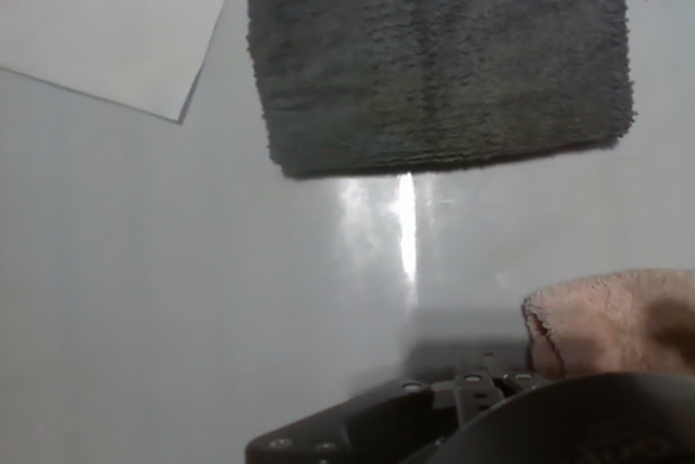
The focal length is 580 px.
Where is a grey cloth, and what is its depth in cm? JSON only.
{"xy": [411, 84], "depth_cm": 29.0}
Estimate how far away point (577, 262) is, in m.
0.33
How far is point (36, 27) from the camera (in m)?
0.35
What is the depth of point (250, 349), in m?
0.34
